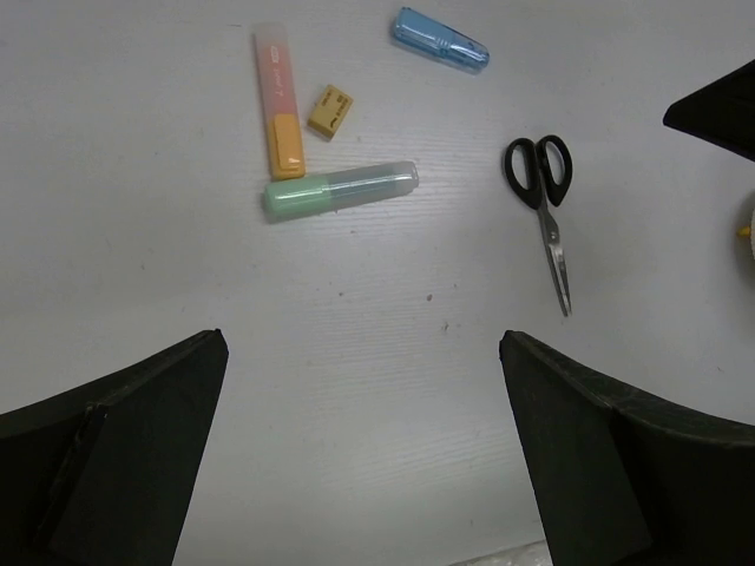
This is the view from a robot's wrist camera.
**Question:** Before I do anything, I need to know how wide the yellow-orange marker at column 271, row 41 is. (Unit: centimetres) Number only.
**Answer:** 2.3

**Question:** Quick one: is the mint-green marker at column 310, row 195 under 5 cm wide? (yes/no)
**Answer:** Yes

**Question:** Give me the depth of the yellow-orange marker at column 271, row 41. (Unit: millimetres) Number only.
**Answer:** 337

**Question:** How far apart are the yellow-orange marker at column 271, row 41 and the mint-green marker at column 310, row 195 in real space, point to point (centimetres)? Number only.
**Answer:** 12.0

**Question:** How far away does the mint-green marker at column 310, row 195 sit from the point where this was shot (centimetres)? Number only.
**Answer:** 32.7

